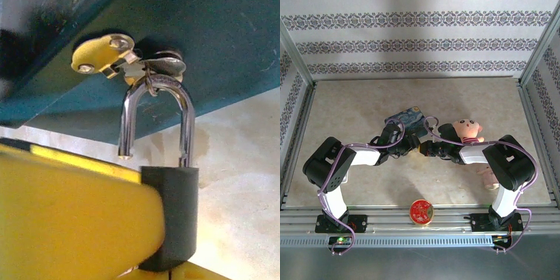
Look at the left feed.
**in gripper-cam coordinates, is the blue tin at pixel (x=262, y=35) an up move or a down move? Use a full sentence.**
Pointing the TCP at the blue tin at pixel (x=262, y=35) means moving it in the image up.

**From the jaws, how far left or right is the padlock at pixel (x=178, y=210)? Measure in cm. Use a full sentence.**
To be in line with the padlock at pixel (x=178, y=210), the fingertips should slide 0.3 cm right.

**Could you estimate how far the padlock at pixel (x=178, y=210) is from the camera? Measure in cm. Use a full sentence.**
Looking through the camera, the padlock at pixel (x=178, y=210) is about 8.0 cm away.

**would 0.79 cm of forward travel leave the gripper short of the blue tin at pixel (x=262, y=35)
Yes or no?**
yes

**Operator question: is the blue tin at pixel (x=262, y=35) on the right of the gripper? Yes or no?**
yes

